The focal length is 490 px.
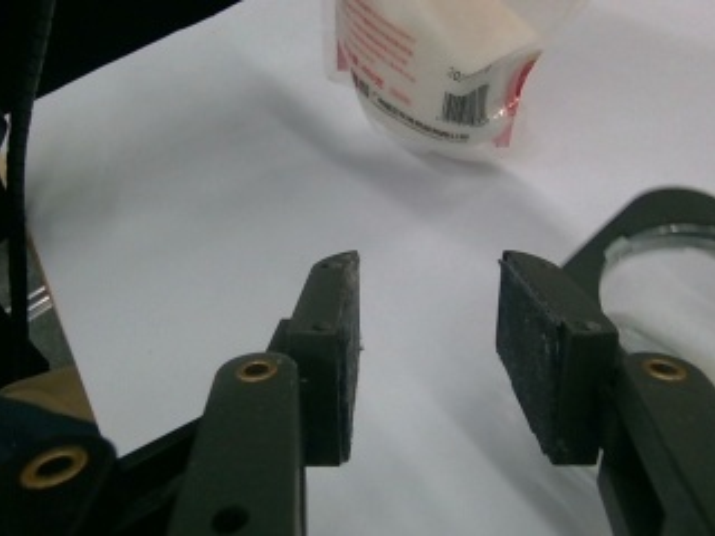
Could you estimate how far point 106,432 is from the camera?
24.2cm

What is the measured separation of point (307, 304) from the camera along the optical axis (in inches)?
3.45

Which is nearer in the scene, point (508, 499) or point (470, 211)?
point (508, 499)

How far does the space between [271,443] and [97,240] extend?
31.5cm

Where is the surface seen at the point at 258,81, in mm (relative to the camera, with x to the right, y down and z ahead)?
(-79, -151, 397)

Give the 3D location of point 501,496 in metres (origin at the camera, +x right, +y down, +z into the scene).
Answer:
(0.055, 0.088, 0.181)

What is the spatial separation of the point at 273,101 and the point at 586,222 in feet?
0.812

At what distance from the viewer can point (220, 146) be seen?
35.7cm

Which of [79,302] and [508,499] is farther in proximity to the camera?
[79,302]

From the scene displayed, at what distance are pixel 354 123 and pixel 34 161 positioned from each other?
0.840 feet

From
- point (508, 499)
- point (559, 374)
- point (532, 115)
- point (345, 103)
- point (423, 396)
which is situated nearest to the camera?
point (559, 374)

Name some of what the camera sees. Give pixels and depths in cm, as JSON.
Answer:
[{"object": "pouch", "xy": [445, 68], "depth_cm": 22.0}]

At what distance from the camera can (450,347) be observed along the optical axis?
0.223 m

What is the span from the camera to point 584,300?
8.1cm

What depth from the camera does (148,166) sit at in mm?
361

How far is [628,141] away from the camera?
27.1cm

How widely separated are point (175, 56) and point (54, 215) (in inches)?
7.37

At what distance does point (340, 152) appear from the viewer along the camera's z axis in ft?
1.060
